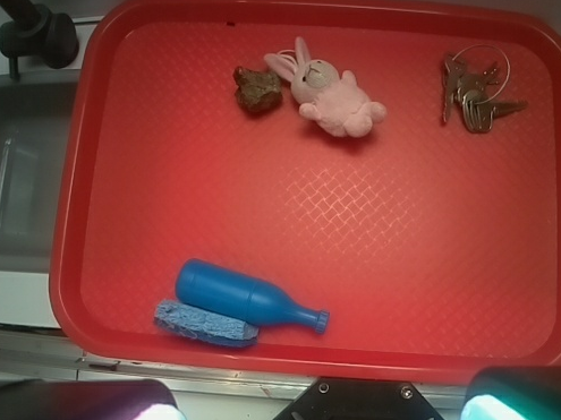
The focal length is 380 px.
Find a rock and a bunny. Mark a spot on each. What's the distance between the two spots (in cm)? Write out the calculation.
Rock: at (257, 88), depth ≈ 27.9 cm
Bunny: at (332, 95), depth ≈ 27.1 cm
Offset in the image plane ≈ 5.7 cm
Depth offset = 27.9 - 27.1 = 0.8 cm
Distance = √(offset in the image plane² + depth offset²) = √(5.7² + 0.8²) = 5.8 cm
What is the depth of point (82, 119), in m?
0.291
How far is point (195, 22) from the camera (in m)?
0.312
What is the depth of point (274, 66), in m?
0.291
